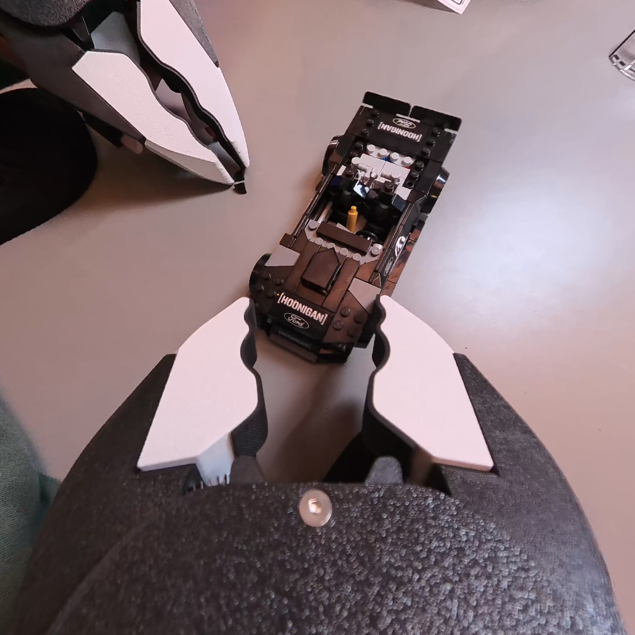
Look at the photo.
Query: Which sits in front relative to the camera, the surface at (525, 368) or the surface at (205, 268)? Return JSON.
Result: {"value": "surface at (525, 368)"}
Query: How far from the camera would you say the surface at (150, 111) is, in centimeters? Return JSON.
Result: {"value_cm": 16.0}
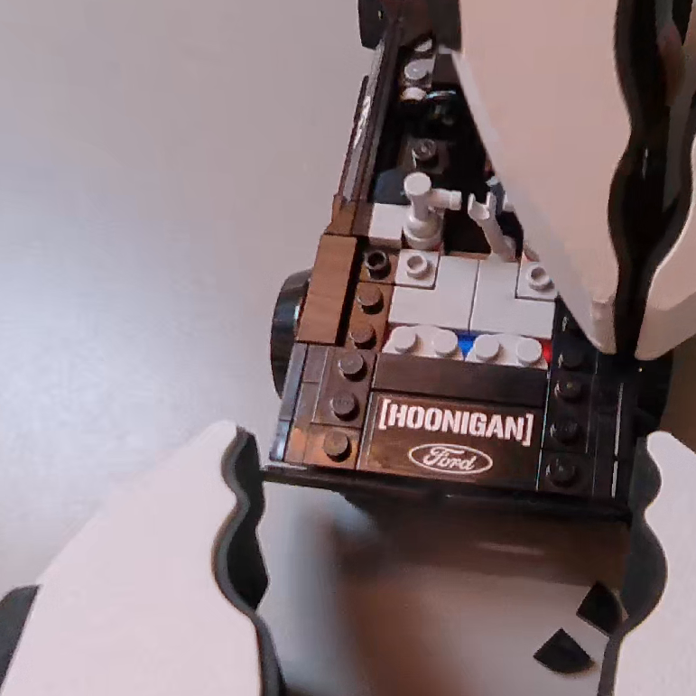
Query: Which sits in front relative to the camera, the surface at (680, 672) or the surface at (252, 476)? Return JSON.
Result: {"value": "surface at (680, 672)"}
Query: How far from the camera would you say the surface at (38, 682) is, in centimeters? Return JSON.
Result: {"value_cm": 7.5}
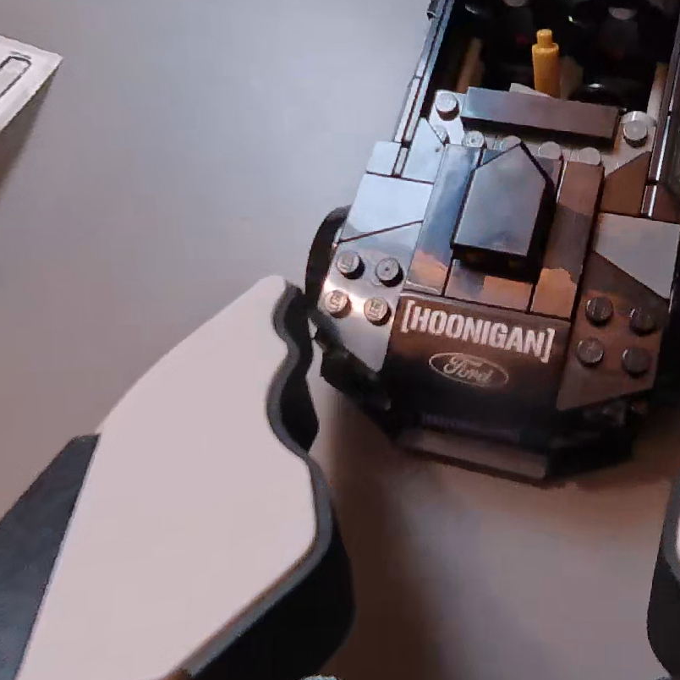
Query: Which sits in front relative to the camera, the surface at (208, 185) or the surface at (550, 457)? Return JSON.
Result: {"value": "surface at (550, 457)"}
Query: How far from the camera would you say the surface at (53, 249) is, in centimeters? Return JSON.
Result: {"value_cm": 19.6}
